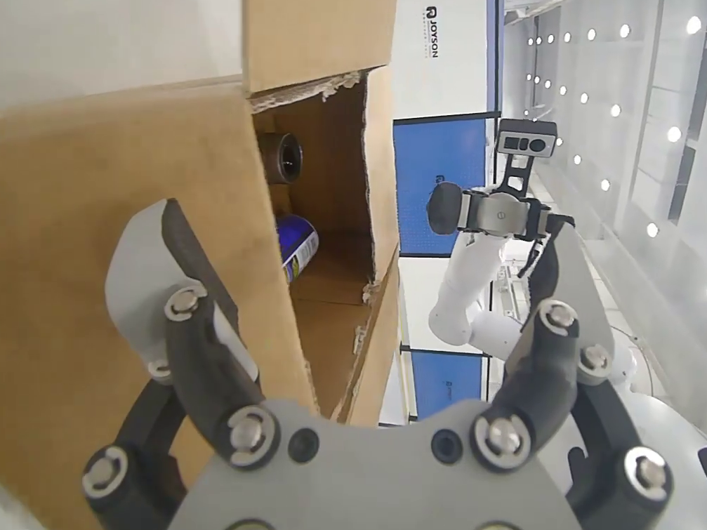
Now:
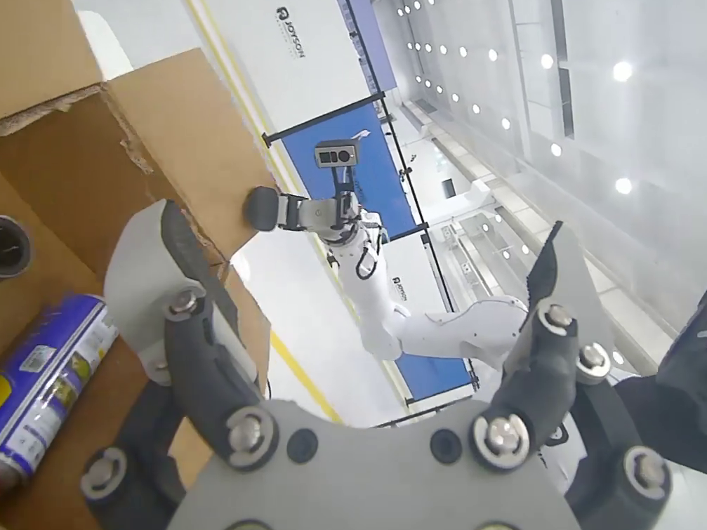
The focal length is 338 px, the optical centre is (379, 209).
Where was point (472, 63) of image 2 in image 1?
[590, 112]
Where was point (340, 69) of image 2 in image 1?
[466, 78]
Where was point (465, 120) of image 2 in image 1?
[562, 168]
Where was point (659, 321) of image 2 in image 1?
hidden
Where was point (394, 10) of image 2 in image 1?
[525, 38]
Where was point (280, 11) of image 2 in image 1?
[429, 9]
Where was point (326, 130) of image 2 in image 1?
[429, 131]
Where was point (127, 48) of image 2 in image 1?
hidden
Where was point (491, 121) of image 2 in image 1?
[590, 178]
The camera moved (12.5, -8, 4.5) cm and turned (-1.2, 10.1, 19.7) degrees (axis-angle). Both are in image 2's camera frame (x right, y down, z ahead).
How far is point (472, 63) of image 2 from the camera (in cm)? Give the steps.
In image 1: (590, 112)
Lens distortion: small
Without the rotation = (590, 112) rotated by (1.2, -10.1, -19.7) degrees = (476, 61)
Shift in x = 476 − 472 = 4 px, too small to triangulate
Depth by eye ≈ 658.1 cm
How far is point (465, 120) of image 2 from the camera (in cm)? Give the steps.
In image 1: (562, 168)
Lens distortion: small
Without the rotation = (562, 168) rotated by (1.2, -10.1, -19.7) degrees = (469, 118)
Shift in x = 469 − 465 = 4 px, too small to triangulate
Depth by eye ≈ 759.6 cm
